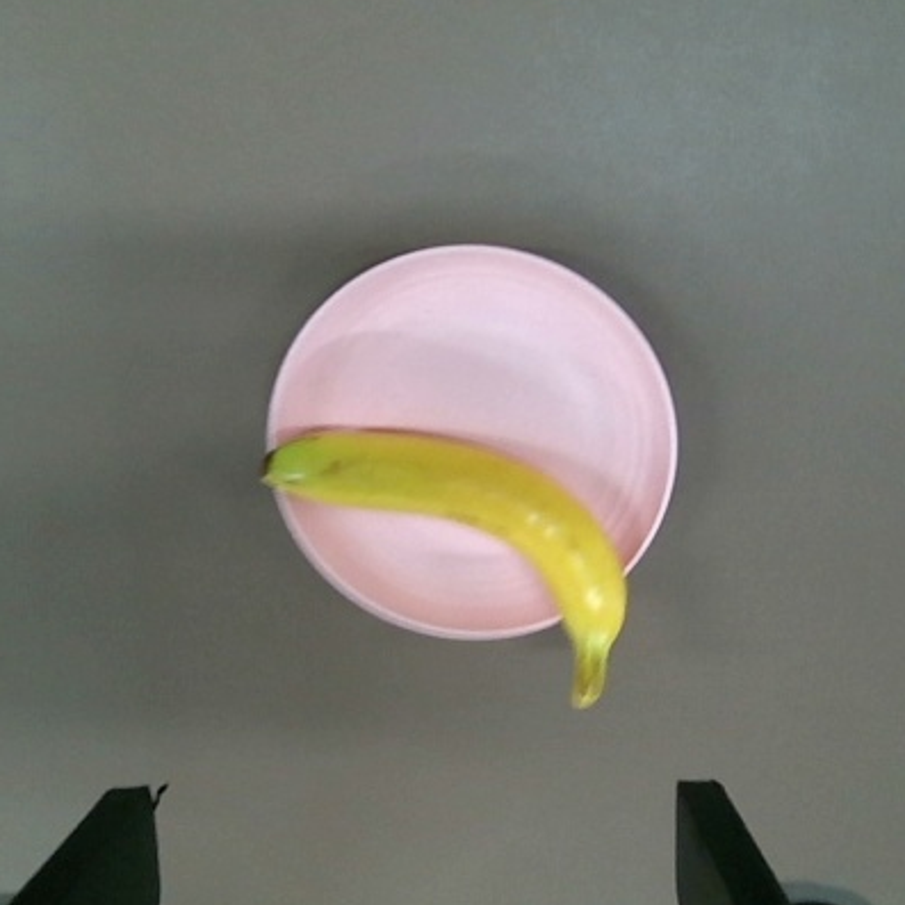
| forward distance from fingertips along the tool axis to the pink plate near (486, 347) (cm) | 27.7 |
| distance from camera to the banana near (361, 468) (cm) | 41.6 |
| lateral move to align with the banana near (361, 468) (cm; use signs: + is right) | -4.0 |
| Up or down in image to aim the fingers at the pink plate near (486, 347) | up |
